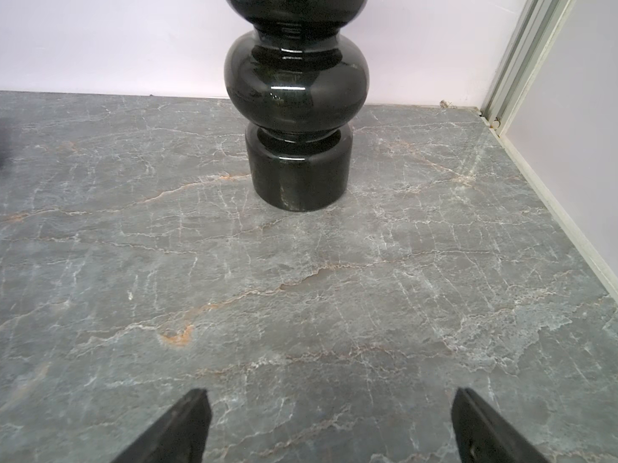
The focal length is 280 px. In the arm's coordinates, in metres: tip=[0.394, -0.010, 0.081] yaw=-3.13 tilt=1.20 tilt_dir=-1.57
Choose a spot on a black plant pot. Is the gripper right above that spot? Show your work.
Black plant pot: pixel (295, 110)
Going straight down, the gripper lands at: (325, 447)
Offset right in the image: about -0.024 m
Offset up in the image: about 0.154 m
Image right, in the arm's axes = (cos(yaw), sin(yaw)) = (cos(-3.13), sin(-3.13)) = (-1.000, -0.012)
Image up, in the arm's axes = (-sin(yaw), cos(yaw)) = (0.012, -1.000)
Move = offset right * image right + offset up * image up = -0.024 * (-1.000, -0.012) + 0.154 * (0.012, -1.000) = (0.026, -0.154) m
Goal = tip + move = (0.394, -0.010) + (0.026, -0.154) = (0.420, -0.164) m
Length of the move = sqrt(0.026^2 + (-0.154)^2) = 0.156 m
Lined up (within 0.02 m)? 0.156 >= 0.02, so no
